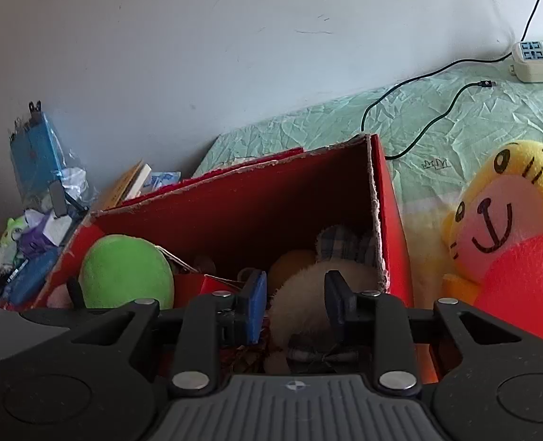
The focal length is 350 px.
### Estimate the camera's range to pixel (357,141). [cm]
22.3

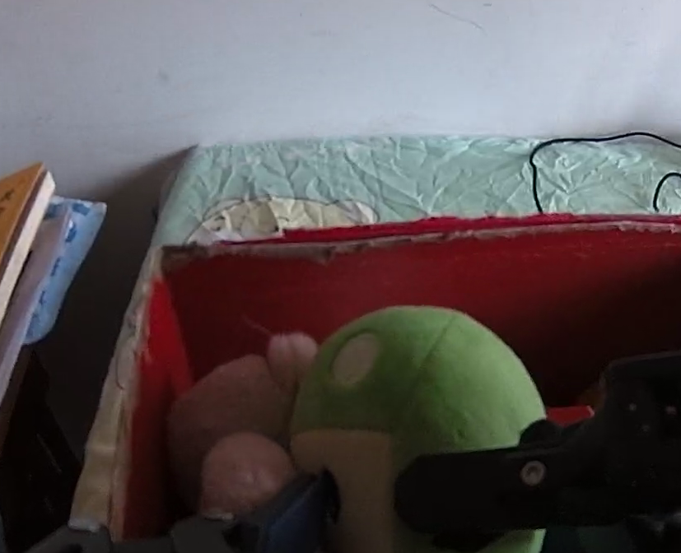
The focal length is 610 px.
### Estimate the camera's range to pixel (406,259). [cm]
23.9

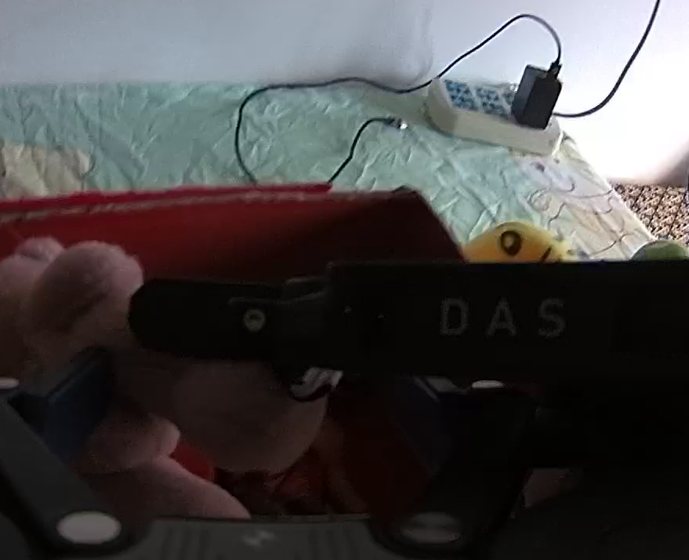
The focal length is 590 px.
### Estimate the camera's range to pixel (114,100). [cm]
55.8

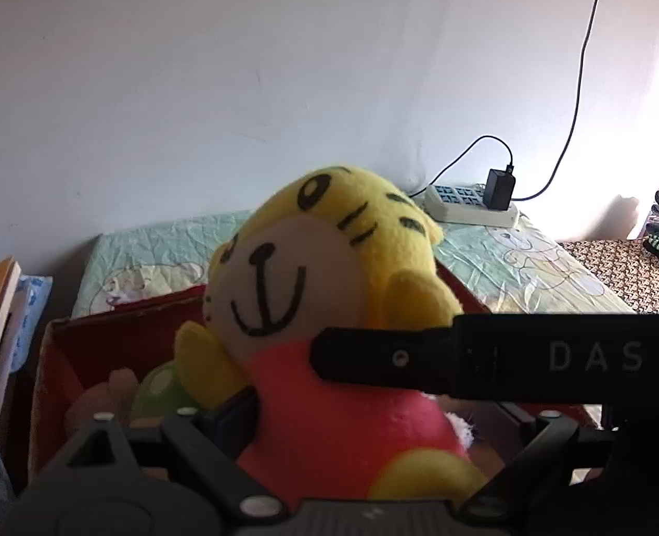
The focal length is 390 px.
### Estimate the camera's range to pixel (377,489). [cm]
9.0

